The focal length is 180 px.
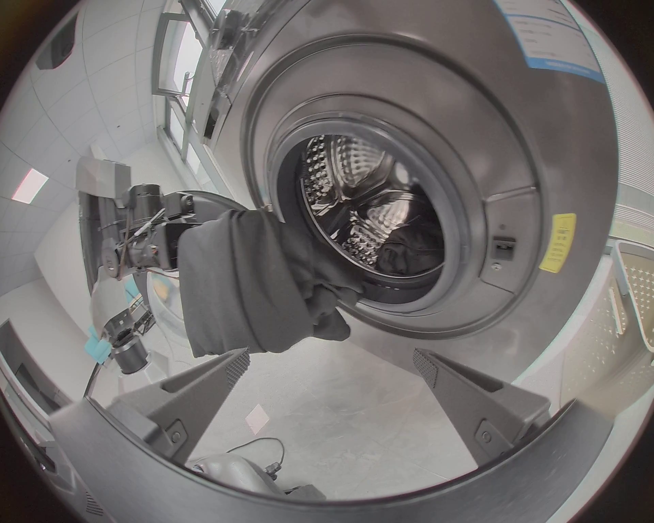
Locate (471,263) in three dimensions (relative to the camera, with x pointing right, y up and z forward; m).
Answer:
(0.139, -0.002, 0.141)

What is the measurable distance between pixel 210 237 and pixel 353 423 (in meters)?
0.568

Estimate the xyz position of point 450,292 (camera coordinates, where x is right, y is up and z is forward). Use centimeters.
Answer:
(14.5, -3.7, 18.0)

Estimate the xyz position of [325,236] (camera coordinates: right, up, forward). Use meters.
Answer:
(-0.004, 0.057, 0.406)

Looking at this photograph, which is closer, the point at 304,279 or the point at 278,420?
the point at 304,279

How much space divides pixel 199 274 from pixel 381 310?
0.298 meters

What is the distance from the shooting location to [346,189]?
53.4 centimetres

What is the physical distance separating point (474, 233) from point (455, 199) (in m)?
0.034

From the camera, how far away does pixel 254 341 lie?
13.9 cm

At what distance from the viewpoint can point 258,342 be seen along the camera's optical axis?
142 mm

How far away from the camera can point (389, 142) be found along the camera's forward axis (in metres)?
0.123

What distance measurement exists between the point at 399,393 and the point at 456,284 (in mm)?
430

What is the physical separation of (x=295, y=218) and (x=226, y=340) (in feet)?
0.855

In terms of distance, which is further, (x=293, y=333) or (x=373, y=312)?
(x=373, y=312)

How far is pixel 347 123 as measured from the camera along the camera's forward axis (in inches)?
5.22

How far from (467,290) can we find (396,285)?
16.9 centimetres

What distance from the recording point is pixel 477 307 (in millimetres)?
164

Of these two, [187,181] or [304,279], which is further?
[187,181]

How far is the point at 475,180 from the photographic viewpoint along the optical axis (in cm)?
10.1

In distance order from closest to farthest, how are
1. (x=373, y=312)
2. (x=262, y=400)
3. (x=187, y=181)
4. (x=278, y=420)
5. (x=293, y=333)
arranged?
(x=293, y=333)
(x=373, y=312)
(x=278, y=420)
(x=262, y=400)
(x=187, y=181)

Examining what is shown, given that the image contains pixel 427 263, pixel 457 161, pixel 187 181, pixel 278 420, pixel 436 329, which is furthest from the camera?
pixel 187 181

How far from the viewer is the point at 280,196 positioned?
0.290 meters

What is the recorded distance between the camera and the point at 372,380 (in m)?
0.474
